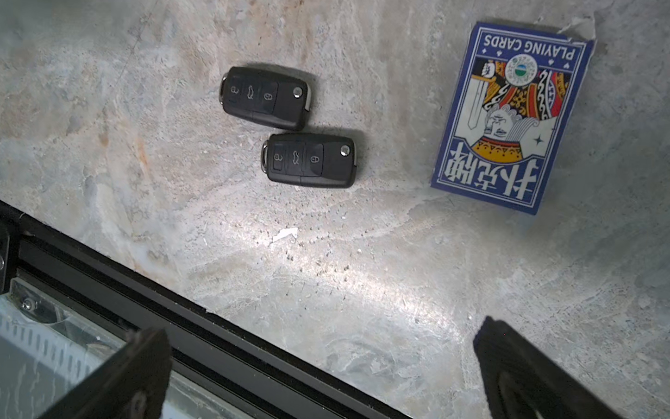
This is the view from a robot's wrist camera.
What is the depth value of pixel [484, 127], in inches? 7.5
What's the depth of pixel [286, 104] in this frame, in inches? 8.6
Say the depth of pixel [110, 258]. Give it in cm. 27.5
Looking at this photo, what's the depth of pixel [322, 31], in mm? 225
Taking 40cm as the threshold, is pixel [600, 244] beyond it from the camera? No
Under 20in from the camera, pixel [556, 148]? Yes
